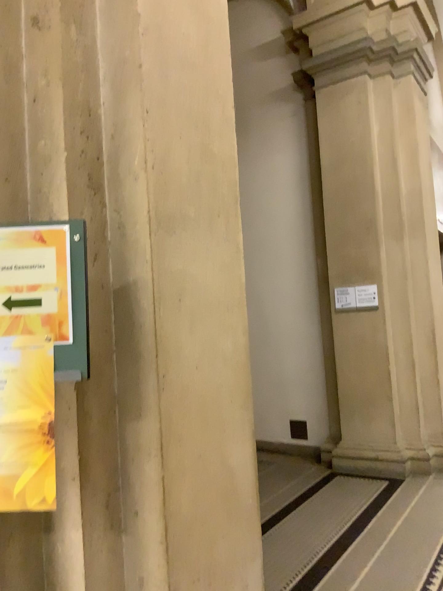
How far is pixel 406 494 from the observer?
4.08 metres

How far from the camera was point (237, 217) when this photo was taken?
190cm

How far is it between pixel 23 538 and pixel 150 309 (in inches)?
30.4

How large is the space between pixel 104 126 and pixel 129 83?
0.16 metres

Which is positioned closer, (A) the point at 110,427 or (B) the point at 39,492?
(B) the point at 39,492

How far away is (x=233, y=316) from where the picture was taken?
6.06ft

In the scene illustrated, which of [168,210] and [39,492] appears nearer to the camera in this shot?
[39,492]

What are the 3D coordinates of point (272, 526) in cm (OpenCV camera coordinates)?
(37, 171, 362)

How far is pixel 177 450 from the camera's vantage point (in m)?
1.53

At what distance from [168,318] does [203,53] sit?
1025 millimetres

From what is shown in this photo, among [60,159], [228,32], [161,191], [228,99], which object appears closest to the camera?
[60,159]

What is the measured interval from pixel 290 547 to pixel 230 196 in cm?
251

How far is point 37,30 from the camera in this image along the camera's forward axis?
1561 mm

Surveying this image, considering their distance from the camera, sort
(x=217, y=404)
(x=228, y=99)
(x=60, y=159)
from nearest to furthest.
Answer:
(x=60, y=159), (x=217, y=404), (x=228, y=99)

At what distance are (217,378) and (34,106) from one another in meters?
1.08

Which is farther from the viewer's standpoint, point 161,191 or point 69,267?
point 161,191

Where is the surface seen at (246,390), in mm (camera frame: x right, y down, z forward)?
(93, 366, 1875)

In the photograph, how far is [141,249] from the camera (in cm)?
151

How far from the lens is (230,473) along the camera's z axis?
175 centimetres

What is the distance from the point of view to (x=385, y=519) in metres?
3.62

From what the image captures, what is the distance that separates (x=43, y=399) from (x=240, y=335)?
846mm

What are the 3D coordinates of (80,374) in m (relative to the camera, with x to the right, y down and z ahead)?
(-0.36, 0.20, 1.24)

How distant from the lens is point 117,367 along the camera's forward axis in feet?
5.09
